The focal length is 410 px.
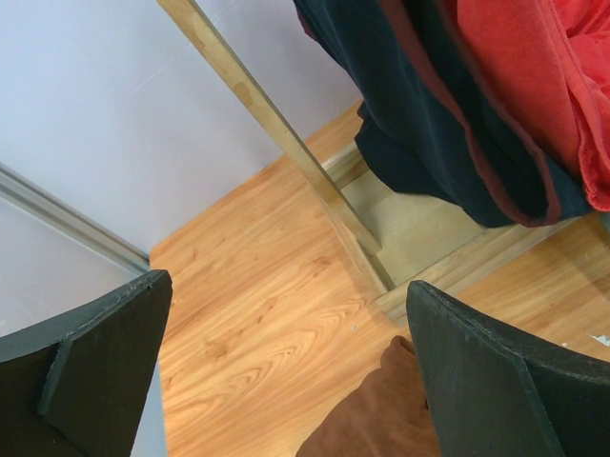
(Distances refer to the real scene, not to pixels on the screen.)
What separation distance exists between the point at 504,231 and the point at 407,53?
22.7 centimetres

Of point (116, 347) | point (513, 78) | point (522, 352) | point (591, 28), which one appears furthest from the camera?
point (591, 28)

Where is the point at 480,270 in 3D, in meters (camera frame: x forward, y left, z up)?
(0.423, -0.178, -0.043)

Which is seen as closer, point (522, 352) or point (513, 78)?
point (522, 352)

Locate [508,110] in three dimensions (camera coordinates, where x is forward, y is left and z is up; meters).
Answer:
(0.252, -0.122, 0.071)

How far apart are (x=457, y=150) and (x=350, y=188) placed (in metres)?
0.297

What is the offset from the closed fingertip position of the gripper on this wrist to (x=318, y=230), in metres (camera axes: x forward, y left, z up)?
(0.432, -0.025, 0.017)

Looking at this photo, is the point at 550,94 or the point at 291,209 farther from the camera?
the point at 291,209

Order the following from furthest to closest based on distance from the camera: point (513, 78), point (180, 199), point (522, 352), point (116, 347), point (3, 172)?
point (180, 199), point (3, 172), point (513, 78), point (116, 347), point (522, 352)

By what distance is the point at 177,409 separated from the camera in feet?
1.763

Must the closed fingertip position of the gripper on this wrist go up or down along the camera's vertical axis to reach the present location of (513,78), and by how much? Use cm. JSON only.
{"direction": "up", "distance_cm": 10.2}

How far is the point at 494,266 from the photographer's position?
1.395 ft

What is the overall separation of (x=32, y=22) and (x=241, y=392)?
511 mm

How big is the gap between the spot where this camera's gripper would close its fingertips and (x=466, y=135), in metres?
0.178

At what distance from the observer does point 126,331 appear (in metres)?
0.108

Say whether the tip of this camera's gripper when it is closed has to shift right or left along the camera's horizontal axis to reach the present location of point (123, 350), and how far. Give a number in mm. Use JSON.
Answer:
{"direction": "left", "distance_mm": 42}

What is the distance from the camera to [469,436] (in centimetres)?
9.6

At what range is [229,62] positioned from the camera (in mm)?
296

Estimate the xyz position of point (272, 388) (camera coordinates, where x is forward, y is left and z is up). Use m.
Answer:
(0.486, 0.040, -0.191)

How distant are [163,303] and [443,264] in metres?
0.326

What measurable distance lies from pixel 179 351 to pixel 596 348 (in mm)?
497

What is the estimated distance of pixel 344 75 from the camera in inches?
25.59

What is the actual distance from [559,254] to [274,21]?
0.451m

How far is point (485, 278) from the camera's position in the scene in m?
0.433

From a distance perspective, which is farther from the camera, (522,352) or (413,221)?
(413,221)

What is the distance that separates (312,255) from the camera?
563 millimetres

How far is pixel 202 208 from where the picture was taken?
734mm
